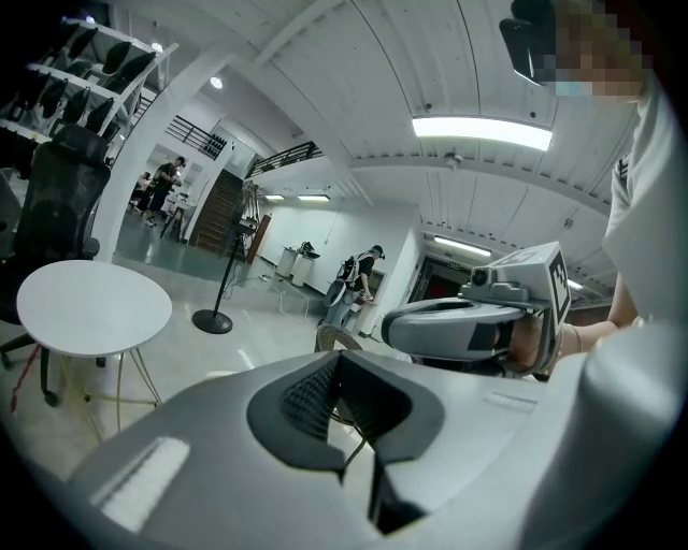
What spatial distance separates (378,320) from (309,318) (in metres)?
1.363

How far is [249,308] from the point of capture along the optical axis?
2.205m

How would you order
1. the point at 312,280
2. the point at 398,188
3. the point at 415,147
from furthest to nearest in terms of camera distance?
the point at 312,280 > the point at 398,188 > the point at 415,147

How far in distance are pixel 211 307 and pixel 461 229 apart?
447.2cm

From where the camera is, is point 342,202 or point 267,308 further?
point 342,202

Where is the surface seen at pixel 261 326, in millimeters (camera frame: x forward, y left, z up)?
(1933, 1047, -685)

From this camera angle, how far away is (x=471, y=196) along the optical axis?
1.926 metres

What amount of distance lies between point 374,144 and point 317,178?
1.516 m

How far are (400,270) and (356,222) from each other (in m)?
1.400

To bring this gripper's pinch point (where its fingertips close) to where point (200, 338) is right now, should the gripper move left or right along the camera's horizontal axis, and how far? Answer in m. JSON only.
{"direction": "left", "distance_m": 1.309}

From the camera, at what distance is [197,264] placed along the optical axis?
2138 mm

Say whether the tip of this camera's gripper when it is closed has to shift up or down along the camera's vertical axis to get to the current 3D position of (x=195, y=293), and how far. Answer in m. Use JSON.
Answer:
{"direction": "down", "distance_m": 0.177}

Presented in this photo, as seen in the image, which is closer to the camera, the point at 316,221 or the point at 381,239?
the point at 381,239

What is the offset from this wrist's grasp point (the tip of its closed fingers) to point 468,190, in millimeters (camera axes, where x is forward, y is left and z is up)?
(1754, -1814, 1258)

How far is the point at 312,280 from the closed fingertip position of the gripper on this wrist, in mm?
3742

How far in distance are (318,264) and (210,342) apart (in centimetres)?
279.5

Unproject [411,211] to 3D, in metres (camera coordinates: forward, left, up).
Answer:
(2.940, -1.346, 1.228)

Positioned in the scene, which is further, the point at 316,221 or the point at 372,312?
the point at 316,221

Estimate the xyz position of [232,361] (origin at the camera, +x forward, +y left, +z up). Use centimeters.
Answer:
(114.3, 94.3, -75.9)

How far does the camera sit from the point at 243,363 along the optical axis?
1189mm

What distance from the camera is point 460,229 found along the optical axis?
2910 mm

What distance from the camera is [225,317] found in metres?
1.649

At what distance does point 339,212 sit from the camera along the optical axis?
380.4 cm

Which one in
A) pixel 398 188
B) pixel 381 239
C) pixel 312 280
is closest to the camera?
pixel 398 188

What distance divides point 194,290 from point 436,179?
3448 mm

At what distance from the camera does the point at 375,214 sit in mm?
3295

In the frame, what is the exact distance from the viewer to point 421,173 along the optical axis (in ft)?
6.522
